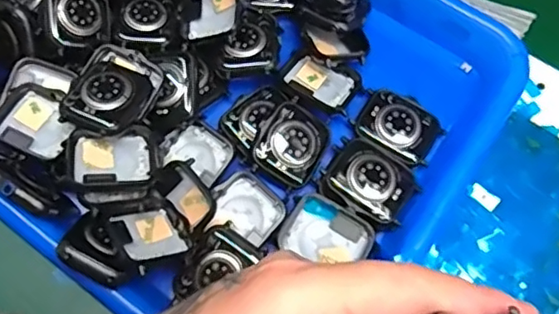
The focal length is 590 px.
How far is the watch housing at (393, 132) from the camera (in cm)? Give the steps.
Opposite edges: (363, 105), (433, 146)
Real size ≈ 4.5 cm
Size in the image = √((433 − 363)² + (146 − 105)²) = 81 px
Depth = focal length × real size / size in the image = 590 × 4.5 / 81 = 32.8 cm
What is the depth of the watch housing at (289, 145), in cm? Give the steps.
Opposite edges: (310, 113), (270, 174)
Real size ≈ 4.0 cm
Size in the image = √((310 − 270)² + (174 − 113)²) = 73 px
Depth = focal length × real size / size in the image = 590 × 4.0 / 73 = 32.3 cm
